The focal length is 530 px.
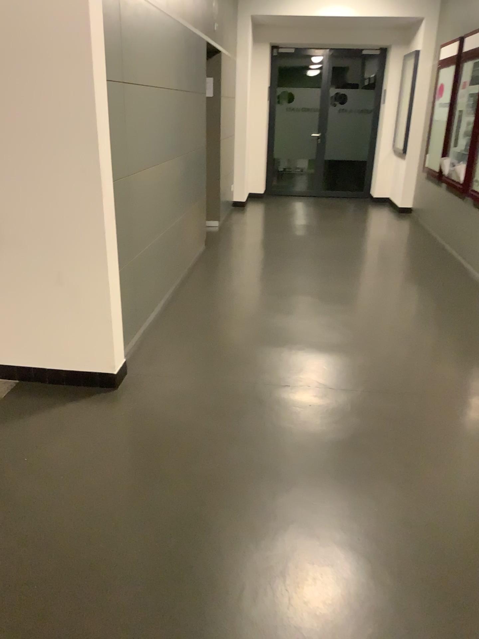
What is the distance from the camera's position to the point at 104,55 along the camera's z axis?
278cm

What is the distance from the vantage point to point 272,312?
13.6ft

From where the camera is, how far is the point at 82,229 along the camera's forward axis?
269 cm

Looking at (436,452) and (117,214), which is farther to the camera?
(117,214)

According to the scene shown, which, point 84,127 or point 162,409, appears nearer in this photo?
point 84,127

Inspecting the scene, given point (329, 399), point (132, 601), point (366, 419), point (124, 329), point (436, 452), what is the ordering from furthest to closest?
point (124, 329)
point (329, 399)
point (366, 419)
point (436, 452)
point (132, 601)

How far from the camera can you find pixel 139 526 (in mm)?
2012

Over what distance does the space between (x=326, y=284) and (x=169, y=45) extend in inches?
92.6

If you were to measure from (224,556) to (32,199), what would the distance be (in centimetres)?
190

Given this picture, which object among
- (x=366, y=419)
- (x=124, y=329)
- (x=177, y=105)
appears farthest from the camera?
(x=177, y=105)

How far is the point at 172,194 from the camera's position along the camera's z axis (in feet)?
13.9

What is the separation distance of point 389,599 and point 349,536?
279 mm

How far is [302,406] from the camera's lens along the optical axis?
9.35 ft

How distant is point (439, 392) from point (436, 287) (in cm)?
201

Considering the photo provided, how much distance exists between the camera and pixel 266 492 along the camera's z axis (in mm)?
2215

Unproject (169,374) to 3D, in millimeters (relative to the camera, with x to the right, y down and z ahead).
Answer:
(-411, 369, 3166)

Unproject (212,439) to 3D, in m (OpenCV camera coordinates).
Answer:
(-0.13, 0.61, 2.55)

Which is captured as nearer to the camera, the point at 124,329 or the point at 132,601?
the point at 132,601

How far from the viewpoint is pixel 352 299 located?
4.45m

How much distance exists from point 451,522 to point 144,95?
2916mm

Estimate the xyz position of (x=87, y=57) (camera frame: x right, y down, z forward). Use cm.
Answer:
(-68, -115, 239)

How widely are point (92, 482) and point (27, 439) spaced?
479mm

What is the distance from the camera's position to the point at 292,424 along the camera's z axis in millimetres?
2689
